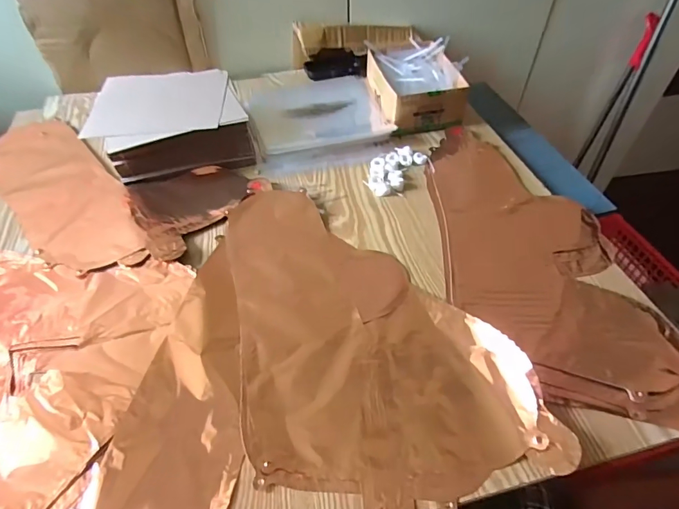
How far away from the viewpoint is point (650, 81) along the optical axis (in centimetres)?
121.9

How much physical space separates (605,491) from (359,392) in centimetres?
49.5

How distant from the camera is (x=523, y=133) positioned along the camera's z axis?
0.701 metres

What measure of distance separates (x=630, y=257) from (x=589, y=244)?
0.504m

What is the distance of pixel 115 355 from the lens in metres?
0.418

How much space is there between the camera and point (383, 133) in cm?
66.5

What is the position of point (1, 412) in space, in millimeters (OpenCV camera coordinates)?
(-315, 147, 378)

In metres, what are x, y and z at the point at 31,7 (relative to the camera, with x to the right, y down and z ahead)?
(-0.529, -0.424, 0.697)

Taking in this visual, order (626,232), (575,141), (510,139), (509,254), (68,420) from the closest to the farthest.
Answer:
(68,420), (509,254), (510,139), (626,232), (575,141)

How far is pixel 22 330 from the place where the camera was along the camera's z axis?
0.443 metres

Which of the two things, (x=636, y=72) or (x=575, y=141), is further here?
(x=575, y=141)

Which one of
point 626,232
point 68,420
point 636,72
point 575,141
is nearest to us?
point 68,420

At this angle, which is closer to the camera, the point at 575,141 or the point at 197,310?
the point at 197,310

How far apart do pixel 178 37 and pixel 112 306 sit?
1.898 feet

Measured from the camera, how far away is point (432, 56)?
75.4 centimetres

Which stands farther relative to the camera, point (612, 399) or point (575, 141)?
point (575, 141)

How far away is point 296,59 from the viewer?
0.869 meters

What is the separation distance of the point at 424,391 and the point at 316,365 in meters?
0.109

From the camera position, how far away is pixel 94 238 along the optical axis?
53.0 cm

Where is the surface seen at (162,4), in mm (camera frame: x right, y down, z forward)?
(-323, -456, 741)

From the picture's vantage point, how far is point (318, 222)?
21.48 inches

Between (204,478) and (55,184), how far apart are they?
0.516 meters

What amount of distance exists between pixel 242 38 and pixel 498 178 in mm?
576
